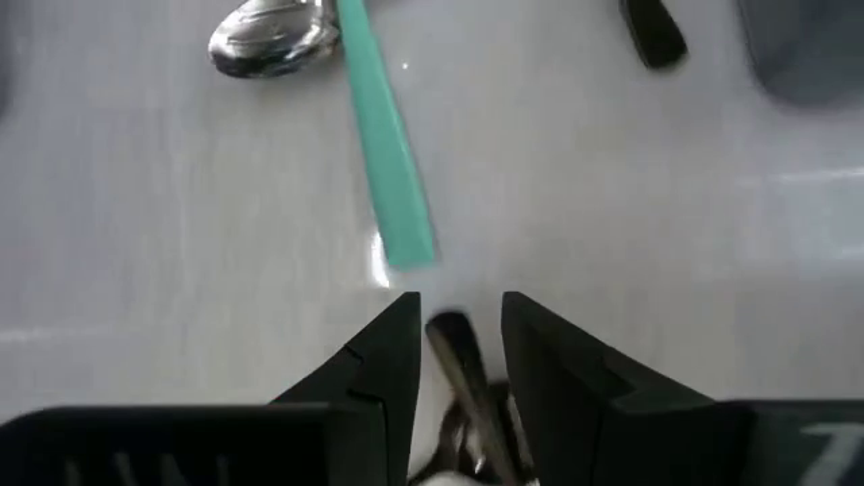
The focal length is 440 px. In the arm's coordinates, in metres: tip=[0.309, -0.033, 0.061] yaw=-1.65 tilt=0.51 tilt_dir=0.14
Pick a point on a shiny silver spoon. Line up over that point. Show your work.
Shiny silver spoon: pixel (465, 385)
Going straight down, the gripper lands at: (478, 313)
Offset right in the image ≈ -0.005 m
Offset up in the image ≈ -0.026 m
Image right, in the arm's axes = (cos(yaw), sin(yaw)) = (cos(-1.65), sin(-1.65)) = (-0.079, -0.997)
Image up, in the arm's axes = (-sin(yaw), cos(yaw)) = (0.997, -0.079)
Move = offset right × image right + offset up × image up = -0.005 × (-0.079, -0.997) + (-0.026) × (0.997, -0.079) = (-0.026, 0.007) m
New position = tip + move = (0.309, -0.033) + (-0.026, 0.007) = (0.283, -0.026) m
Length of the move = √((-0.026)² + 0.007²) = 0.027 m
Lined up before moving (within 0.02 m)? 0.027 ≥ 0.02, so no
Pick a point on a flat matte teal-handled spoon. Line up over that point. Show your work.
Flat matte teal-handled spoon: pixel (371, 122)
Going straight down, the gripper lands at: (478, 313)
Offset right in the image ≈ -0.040 m
Offset up in the image ≈ 0.075 m
Image right, in the arm's axes = (cos(yaw), sin(yaw)) = (cos(-1.65), sin(-1.65)) = (-0.079, -0.997)
Image up, in the arm's axes = (-sin(yaw), cos(yaw)) = (0.997, -0.079)
Move = offset right × image right + offset up × image up = -0.040 × (-0.079, -0.997) + 0.075 × (0.997, -0.079) = (0.078, 0.034) m
New position = tip + move = (0.309, -0.033) + (0.078, 0.034) = (0.387, 0.001) m
Length of the move = √(0.078² + 0.034²) = 0.085 m
Lined up before moving (within 0.02 m)? 0.085 ≥ 0.02, so no
